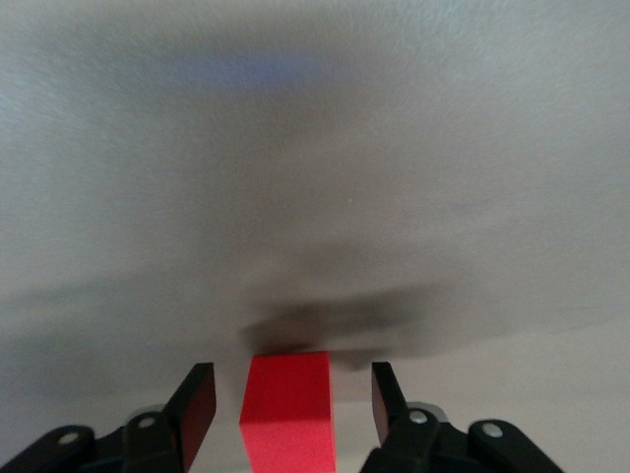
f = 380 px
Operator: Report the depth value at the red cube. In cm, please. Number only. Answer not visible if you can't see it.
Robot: 14.6
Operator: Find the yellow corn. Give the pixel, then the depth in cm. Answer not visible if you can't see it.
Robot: not visible
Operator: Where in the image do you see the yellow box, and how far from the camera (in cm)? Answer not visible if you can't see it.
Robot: not visible
